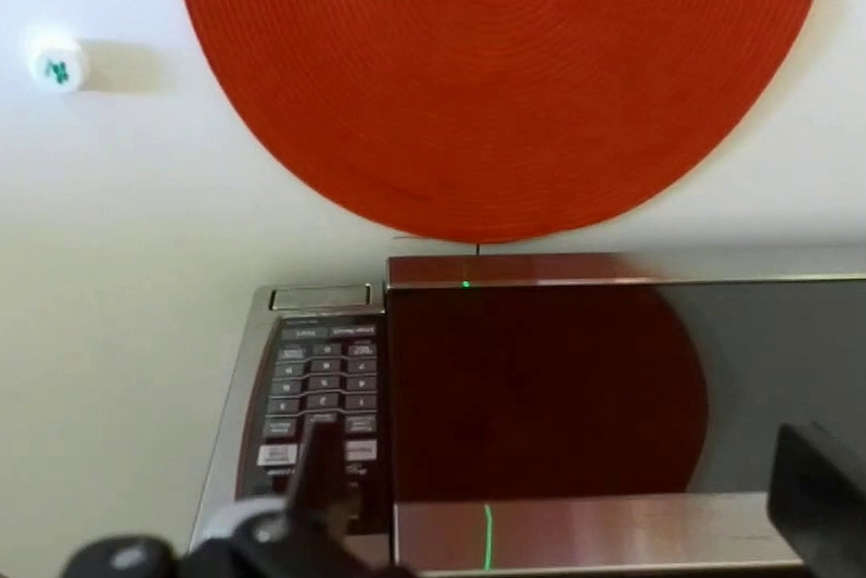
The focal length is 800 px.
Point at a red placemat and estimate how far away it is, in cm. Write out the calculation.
Pixel: (485, 101)
Endpoints: (234, 105), (750, 105)
Size in pixels = 750 - 234 = 516 px
Physical size: about 32.0 cm
Distance from the camera = focal length * physical size / size in pixels = 800 * 32.0 / 516 = 49.6 cm
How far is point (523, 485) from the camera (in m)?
0.351
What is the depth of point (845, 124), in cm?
51.9
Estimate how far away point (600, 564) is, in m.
0.311
